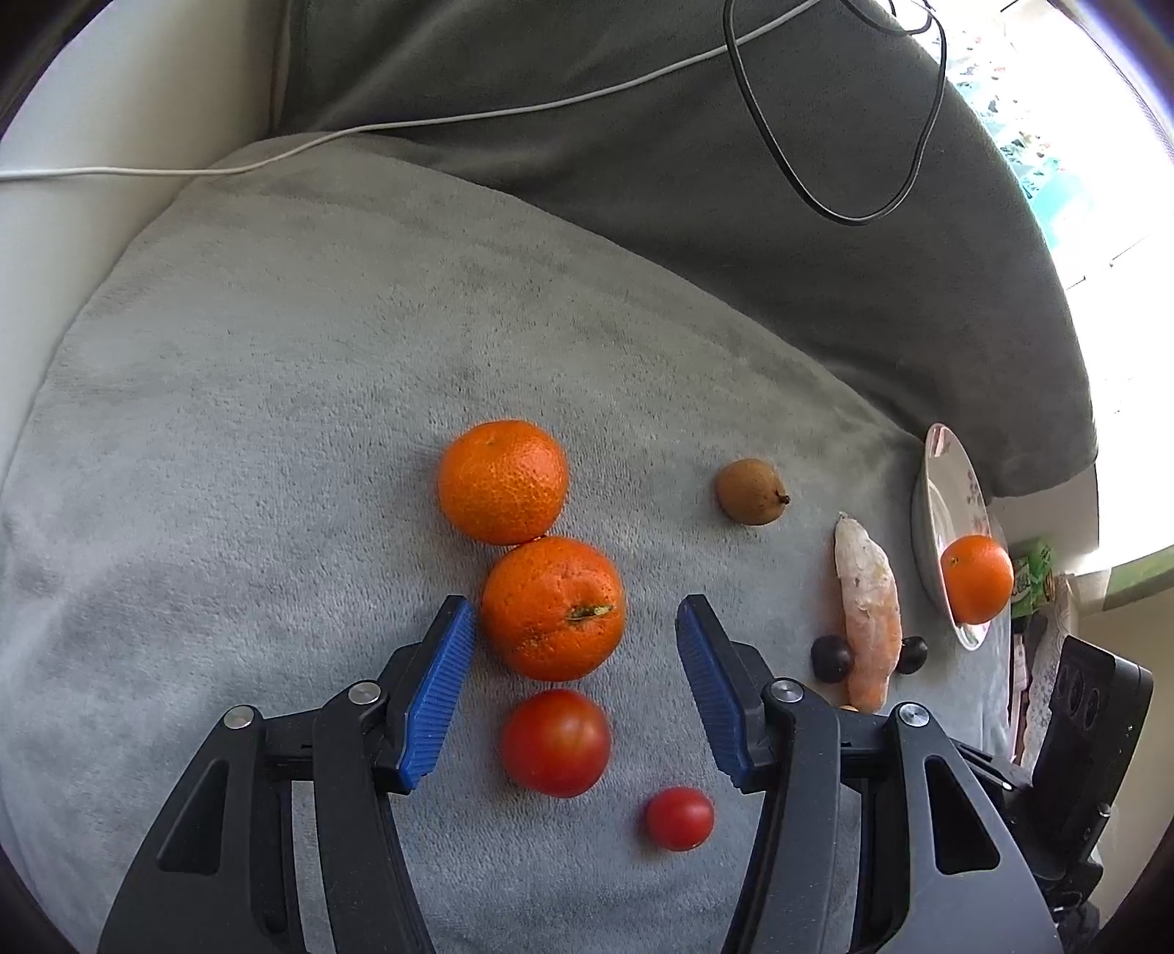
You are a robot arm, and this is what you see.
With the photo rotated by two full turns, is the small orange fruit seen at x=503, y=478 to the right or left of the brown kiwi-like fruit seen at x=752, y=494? Left
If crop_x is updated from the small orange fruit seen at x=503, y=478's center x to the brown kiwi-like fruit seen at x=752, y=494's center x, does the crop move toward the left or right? Right
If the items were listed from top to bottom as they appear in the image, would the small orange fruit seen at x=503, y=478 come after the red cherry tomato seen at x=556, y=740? No
